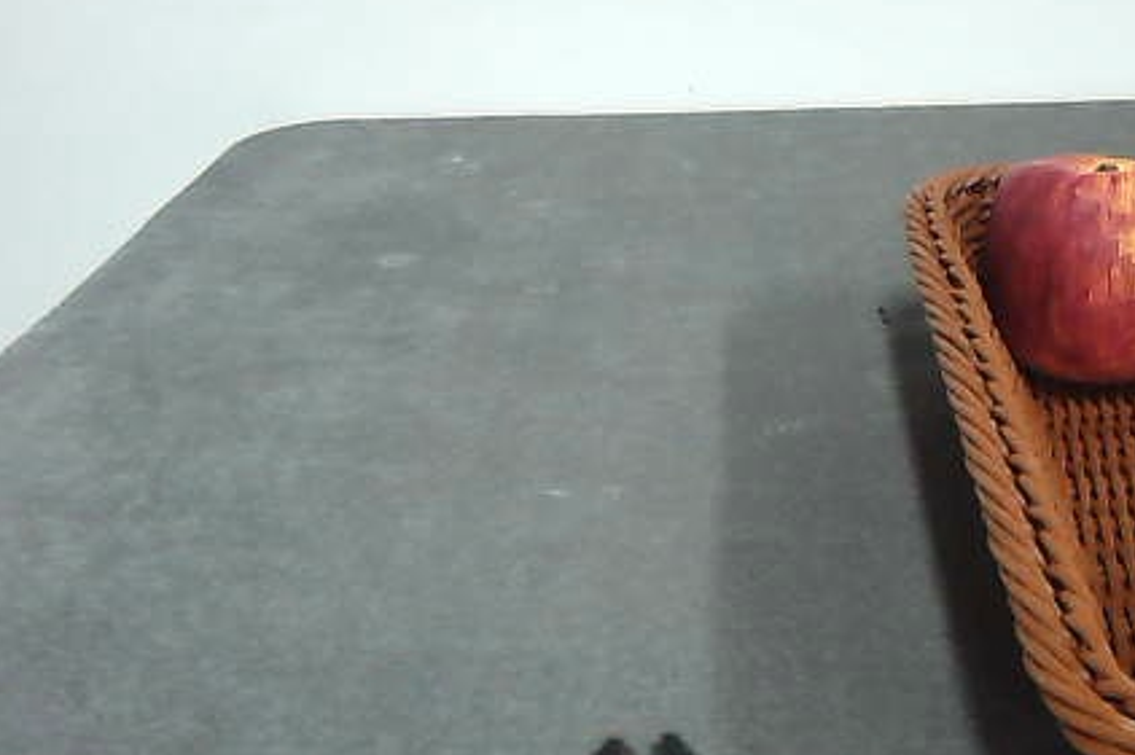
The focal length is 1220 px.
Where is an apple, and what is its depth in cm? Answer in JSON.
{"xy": [1104, 243], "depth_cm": 35.9}
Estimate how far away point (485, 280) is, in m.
0.515
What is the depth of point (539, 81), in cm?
69.9
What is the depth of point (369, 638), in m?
0.322
